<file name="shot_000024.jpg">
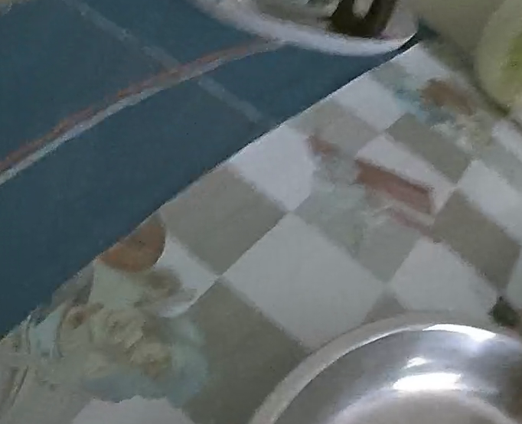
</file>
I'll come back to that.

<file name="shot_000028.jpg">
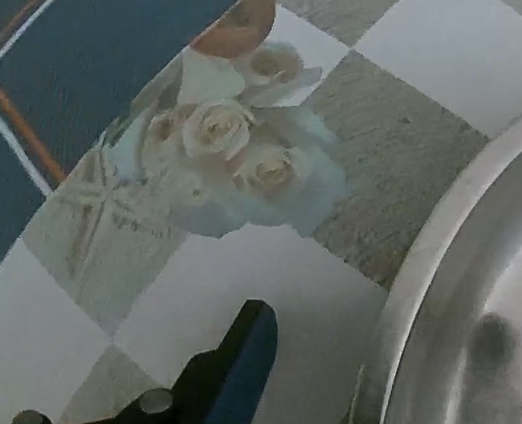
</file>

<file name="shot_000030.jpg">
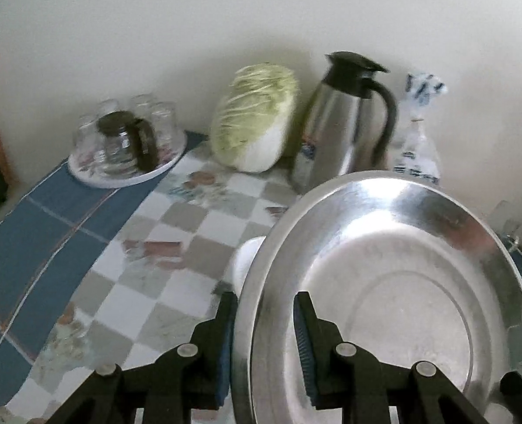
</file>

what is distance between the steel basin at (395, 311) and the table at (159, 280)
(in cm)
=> 29.4 cm
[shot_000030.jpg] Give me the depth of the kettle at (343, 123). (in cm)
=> 41.6 cm
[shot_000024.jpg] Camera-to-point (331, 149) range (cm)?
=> 31.2 cm
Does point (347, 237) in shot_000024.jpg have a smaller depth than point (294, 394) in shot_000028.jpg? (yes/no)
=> No
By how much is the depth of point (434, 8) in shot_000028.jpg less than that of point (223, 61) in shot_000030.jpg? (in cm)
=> 35.2 cm
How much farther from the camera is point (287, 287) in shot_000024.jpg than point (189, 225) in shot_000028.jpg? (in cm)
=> 8.8 cm
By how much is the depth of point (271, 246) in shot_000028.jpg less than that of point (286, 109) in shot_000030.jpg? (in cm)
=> 29.1 cm
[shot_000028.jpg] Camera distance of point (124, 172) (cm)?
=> 15.0 cm
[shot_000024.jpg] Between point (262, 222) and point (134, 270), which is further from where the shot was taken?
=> Point (262, 222)
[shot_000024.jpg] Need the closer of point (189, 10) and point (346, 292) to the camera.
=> Point (346, 292)
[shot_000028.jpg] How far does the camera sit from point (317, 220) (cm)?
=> 13.7 cm
